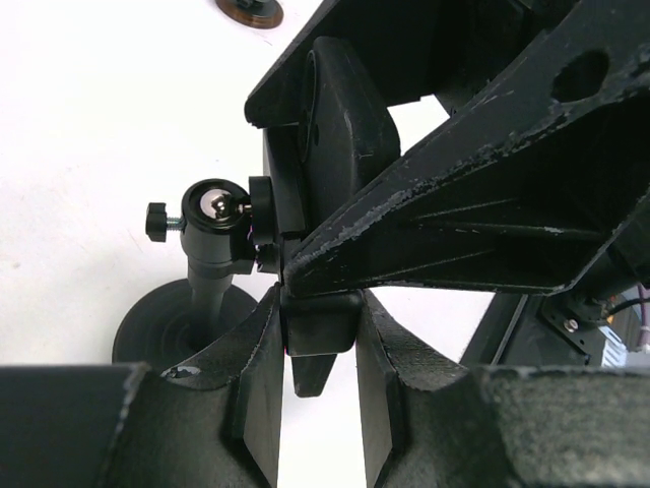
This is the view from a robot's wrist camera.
The picture puts the spot at pixel (21, 430) at a depth of 31 millimeters.
The z-distance from the camera to the spot at pixel (432, 321) is 380 millimeters.
The estimated depth of the spot at pixel (435, 123) from the camera is 555 millimeters.
